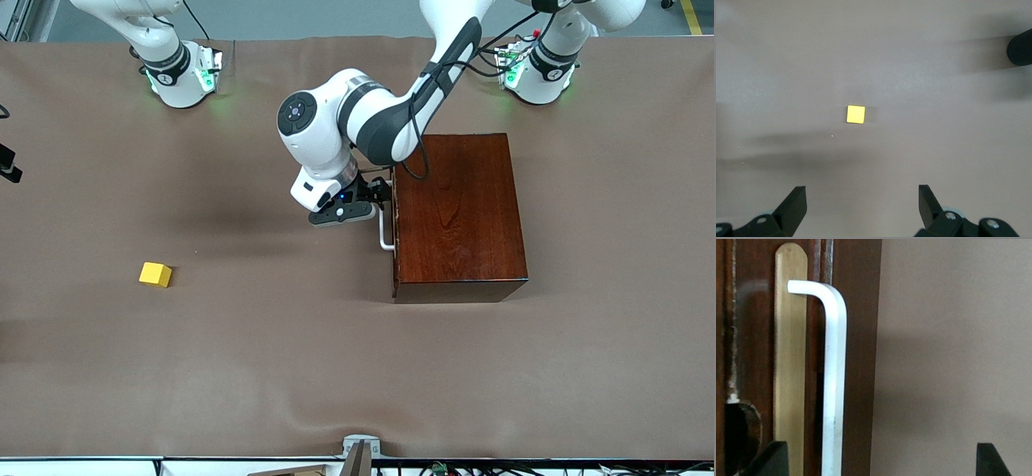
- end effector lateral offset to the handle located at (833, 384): left by 1 inch
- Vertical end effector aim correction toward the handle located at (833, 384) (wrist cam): up
